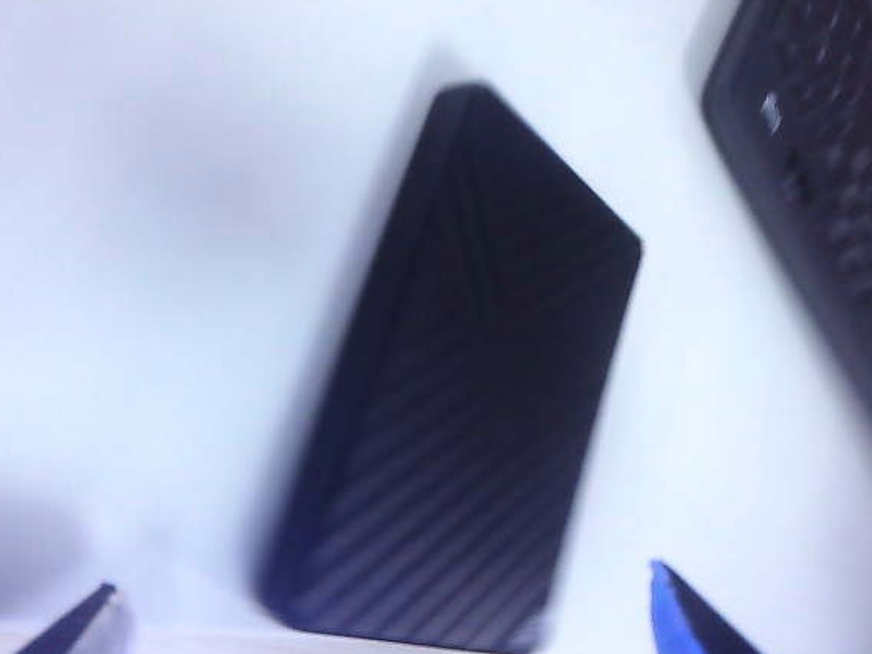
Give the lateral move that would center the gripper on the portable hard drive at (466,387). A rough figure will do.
right by 1 centimetre

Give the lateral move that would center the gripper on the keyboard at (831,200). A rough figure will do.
right by 16 centimetres

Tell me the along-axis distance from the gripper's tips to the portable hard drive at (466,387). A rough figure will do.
6 centimetres

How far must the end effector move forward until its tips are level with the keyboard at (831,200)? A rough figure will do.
21 centimetres

